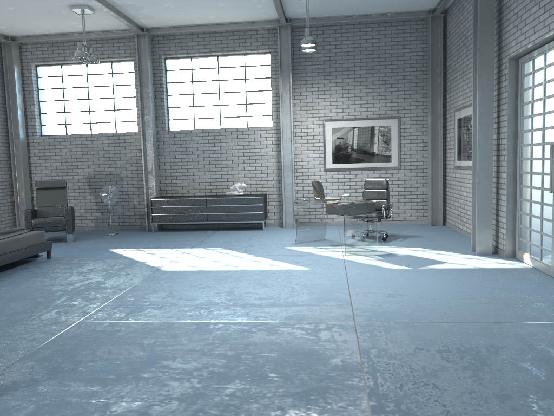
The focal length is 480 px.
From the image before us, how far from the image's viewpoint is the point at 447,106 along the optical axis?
889 cm

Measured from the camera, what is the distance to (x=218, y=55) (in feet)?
31.8

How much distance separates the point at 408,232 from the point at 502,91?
3.07m

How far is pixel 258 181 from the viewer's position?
9.71 m

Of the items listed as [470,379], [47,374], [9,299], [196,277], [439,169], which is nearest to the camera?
[470,379]

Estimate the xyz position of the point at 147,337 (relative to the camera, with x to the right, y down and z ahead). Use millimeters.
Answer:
(-991, 995, 3684)

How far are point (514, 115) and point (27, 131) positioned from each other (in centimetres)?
922

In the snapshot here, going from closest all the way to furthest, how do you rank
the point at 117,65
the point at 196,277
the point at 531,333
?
the point at 531,333, the point at 196,277, the point at 117,65

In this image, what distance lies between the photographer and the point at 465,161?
7.76 m

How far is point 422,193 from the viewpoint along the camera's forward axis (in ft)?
30.8

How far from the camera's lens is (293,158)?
9.30 metres

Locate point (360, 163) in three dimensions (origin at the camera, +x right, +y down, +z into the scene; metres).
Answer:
(1.64, -0.87, 9.45)

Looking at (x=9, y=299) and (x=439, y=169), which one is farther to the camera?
(x=439, y=169)

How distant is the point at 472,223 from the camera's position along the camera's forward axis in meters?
6.53

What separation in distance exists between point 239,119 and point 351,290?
19.2 ft

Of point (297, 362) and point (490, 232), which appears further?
point (490, 232)

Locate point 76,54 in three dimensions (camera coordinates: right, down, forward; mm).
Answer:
(-3302, -2511, 7881)

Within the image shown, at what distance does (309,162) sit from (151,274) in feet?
15.3

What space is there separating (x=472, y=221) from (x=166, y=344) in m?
4.66

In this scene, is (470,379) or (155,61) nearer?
(470,379)

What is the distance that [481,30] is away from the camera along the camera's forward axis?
6082 millimetres

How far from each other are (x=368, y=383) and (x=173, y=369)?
1237mm

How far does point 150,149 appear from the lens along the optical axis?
9.65 metres
